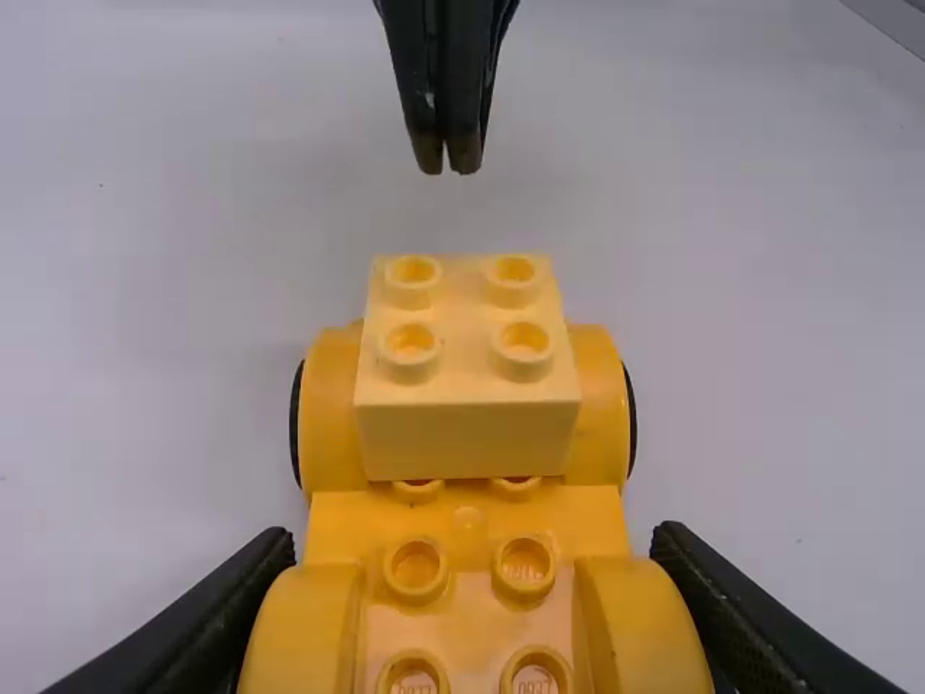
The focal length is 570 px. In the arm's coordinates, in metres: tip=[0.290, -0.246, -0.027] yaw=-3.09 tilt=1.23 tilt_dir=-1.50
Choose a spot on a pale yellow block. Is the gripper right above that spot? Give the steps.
Pale yellow block: at (470, 437)
Going straight down, the gripper lands at: (477, 557)
Error right in the image ≈ -0.001 m
Error up in the image ≈ 0.009 m
Image right, in the arm's axes = (cos(yaw), sin(yaw)) = (cos(-3.09), sin(-3.09)) = (-0.999, -0.052)
Image up, in the arm's axes = (-sin(yaw), cos(yaw)) = (0.052, -0.999)
Move = error right × image right + error up × image up = -0.001 × (-0.999, -0.052) + 0.009 × (0.052, -0.999) = (0.001, -0.009) m
New position = tip + move = (0.290, -0.246) + (0.001, -0.009) = (0.291, -0.255) m
Length of the move = √(0.001² + (-0.009)²) = 0.009 m
Lined up (within 0.02 m)? 0.009 < 0.02, so yes
